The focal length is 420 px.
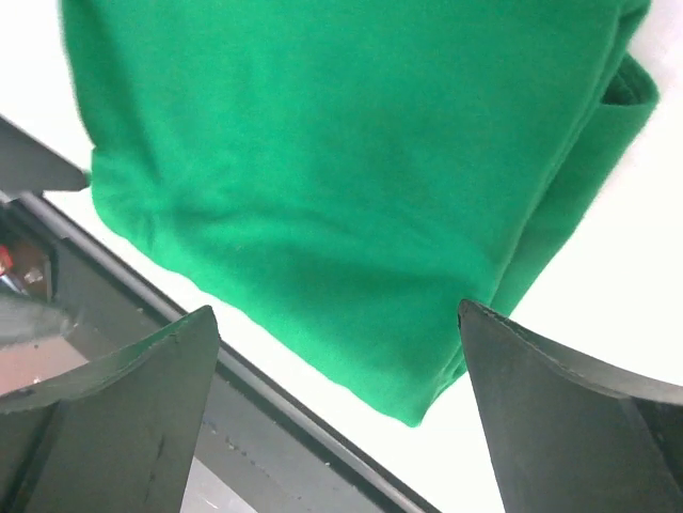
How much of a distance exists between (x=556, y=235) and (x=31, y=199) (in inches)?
15.79

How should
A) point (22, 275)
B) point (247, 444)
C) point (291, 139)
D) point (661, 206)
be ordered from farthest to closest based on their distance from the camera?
point (22, 275)
point (247, 444)
point (291, 139)
point (661, 206)

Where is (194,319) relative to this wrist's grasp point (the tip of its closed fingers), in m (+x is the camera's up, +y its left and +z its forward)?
(0.000, 0.044, -0.022)

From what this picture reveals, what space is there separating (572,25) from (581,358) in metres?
0.100

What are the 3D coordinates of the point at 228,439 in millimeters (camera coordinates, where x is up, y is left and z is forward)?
(-147, 94, 344)

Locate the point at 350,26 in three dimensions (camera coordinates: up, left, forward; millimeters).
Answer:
(87, -3, 152)

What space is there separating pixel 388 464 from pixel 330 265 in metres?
0.151

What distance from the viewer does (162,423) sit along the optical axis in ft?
0.336

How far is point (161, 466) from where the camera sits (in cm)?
10.2

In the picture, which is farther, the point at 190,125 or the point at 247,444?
the point at 247,444

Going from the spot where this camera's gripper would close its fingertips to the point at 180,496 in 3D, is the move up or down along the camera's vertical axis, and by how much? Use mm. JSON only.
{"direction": "down", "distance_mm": 47}

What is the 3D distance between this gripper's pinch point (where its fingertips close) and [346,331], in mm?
44

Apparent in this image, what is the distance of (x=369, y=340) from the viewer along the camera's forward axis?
7.38 inches

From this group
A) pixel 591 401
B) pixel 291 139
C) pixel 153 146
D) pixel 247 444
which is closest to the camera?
pixel 591 401

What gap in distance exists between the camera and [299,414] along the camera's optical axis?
29.1 cm

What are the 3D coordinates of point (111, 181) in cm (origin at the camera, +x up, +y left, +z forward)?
(4.6, 13.2, 23.5)

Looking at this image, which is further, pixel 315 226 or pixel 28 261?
pixel 28 261

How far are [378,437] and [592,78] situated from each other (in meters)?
0.220

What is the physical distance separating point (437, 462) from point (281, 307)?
0.137 m

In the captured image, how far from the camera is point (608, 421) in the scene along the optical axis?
0.066 meters

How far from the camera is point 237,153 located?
0.200 metres

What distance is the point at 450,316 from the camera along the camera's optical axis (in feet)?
0.584

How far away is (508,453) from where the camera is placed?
107 millimetres

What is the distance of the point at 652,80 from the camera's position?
0.134m

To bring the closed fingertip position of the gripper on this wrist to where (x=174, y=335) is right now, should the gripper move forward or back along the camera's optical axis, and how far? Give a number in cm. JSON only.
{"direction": "back", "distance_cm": 3.7}

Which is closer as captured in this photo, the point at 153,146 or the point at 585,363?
the point at 585,363

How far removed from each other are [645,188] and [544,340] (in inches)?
3.43
